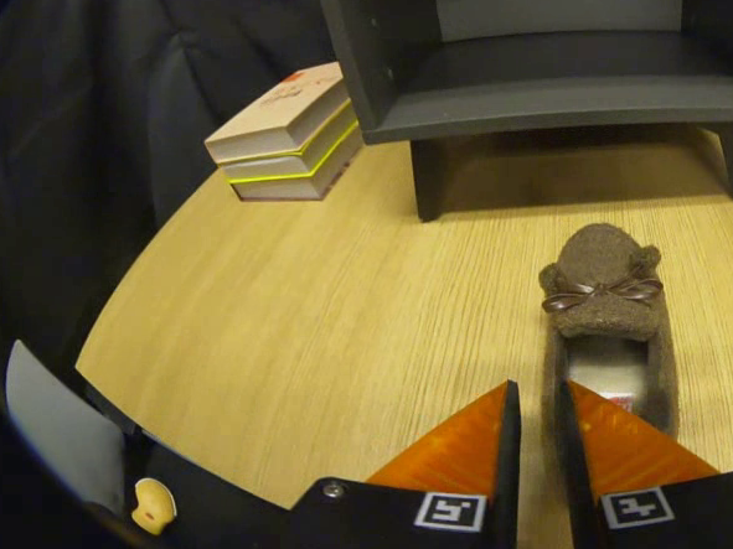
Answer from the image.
Input: What's the depth of the wooden table at column 283, row 342 in this frame (inches)? No need to be exact.
Output: Looks like 14 inches.
Input: Quick one: pixel column 525, row 249 nearer the lens than the shoe cabinet at column 568, row 96? True or false?
Output: false
Input: farther from camera: pixel column 284, row 294 than pixel column 323, row 418? True or false?
Output: true
Input: What is the depth value of pixel column 454, row 303 (inches)? No need to be exact.
Output: The camera is 12 inches from pixel column 454, row 303.
